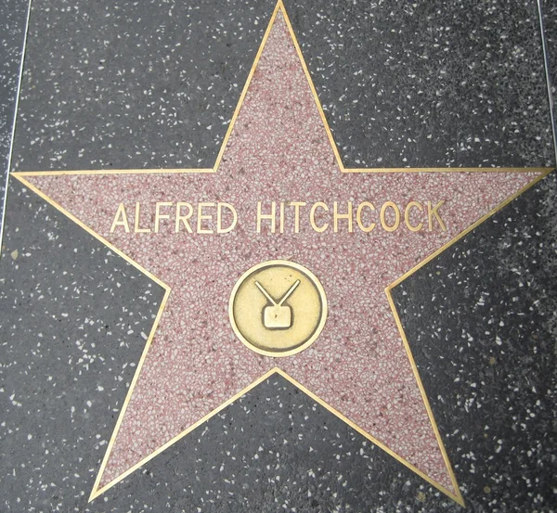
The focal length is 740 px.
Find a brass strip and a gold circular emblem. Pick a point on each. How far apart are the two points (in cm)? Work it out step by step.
Brass strip: pixel (110, 172), depth ≈ 123.6 cm
Gold circular emblem: pixel (278, 308), depth ≈ 117.5 cm
Offset in the image plane ≈ 35.5 cm
Depth offset = 123.6 − 117.5 = 6.1 cm
Total distance = √(offset in the image plane² + depth offset²) = √(35.5² + 6.1²) = 36.0 cm
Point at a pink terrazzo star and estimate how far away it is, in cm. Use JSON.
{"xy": [338, 261], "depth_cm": 119.3}
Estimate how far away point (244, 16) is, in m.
1.279
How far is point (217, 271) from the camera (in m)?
1.198
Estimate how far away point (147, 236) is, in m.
1.209
